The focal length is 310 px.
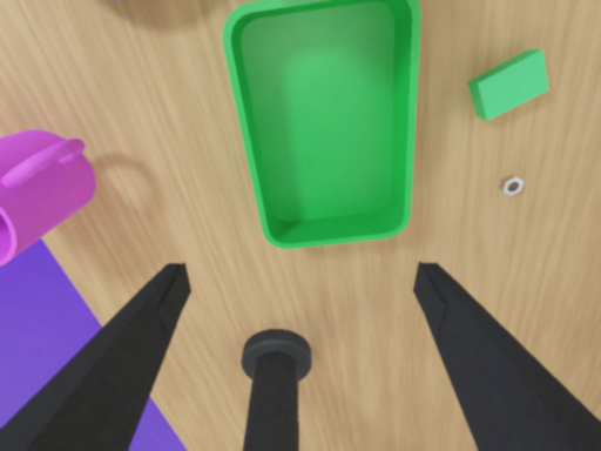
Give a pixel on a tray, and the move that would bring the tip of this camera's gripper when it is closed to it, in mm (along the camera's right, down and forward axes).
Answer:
[326,115], offset (22, -115, 128)

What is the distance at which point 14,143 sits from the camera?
0.237m

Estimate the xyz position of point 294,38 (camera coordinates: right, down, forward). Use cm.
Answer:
(-0.5, -14.1, 23.7)

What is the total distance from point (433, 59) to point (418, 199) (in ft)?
0.397

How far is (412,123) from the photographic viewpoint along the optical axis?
228mm

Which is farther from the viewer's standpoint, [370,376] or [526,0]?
[370,376]

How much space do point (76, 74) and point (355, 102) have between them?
8.83 inches

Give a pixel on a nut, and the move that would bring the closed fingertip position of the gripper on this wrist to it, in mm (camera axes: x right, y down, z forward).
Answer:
(513, 188), offset (201, -57, 161)

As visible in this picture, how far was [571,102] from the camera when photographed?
26.4 cm

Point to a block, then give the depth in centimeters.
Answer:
(508, 83), 24.1 centimeters

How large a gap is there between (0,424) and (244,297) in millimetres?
2114

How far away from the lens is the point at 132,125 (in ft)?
0.883

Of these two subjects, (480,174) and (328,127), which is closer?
(328,127)

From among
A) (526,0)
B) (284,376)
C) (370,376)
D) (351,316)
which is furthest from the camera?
(370,376)

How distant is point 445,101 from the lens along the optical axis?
10.34 inches

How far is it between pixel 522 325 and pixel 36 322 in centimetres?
160.0

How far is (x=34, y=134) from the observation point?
10.22 inches

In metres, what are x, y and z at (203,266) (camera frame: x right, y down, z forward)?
(-0.106, 0.044, 0.342)

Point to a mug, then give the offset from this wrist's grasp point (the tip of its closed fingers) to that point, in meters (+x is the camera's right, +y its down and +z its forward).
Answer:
[41,192], offset (-0.191, -0.047, 0.095)

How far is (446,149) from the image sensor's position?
0.283 m

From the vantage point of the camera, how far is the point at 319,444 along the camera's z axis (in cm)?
52.2
